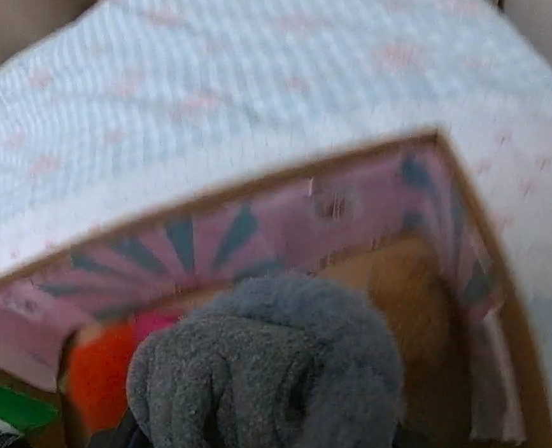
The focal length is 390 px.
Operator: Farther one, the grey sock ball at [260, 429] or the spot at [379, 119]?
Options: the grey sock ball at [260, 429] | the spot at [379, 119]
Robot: the spot at [379, 119]
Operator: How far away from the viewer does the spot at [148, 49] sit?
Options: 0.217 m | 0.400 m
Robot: 0.400 m
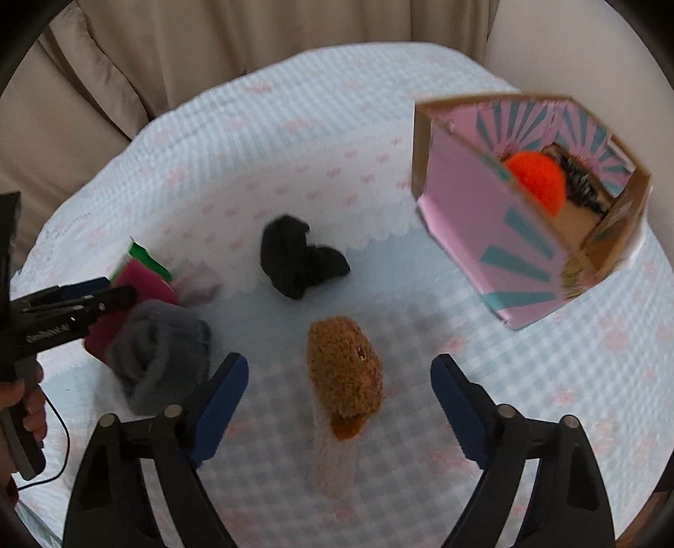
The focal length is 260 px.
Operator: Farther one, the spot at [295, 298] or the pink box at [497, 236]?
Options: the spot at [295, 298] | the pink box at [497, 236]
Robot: the spot at [295, 298]
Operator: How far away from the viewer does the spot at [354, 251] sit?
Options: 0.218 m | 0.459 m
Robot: 0.218 m
